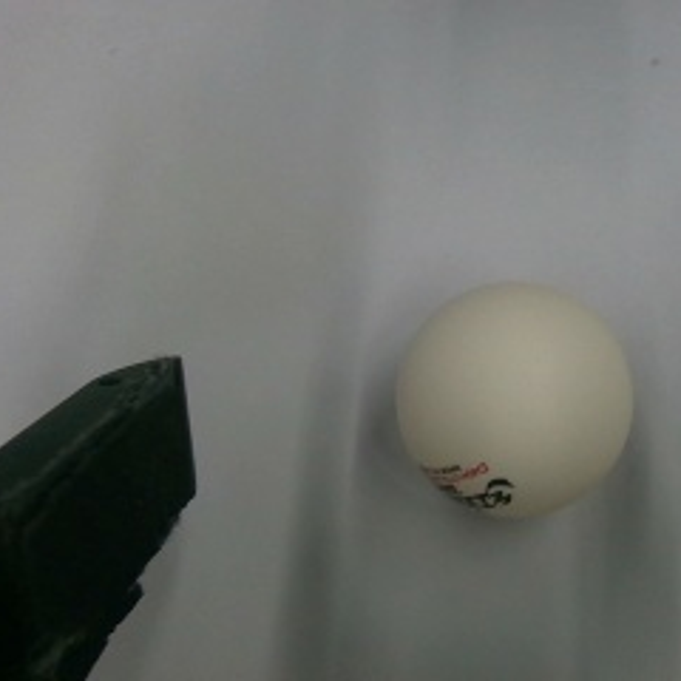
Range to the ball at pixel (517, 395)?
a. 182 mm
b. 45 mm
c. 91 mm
c. 91 mm
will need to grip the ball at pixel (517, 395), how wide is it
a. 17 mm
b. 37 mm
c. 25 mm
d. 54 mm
b. 37 mm
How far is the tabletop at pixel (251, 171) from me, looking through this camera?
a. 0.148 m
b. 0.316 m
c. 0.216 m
a. 0.148 m
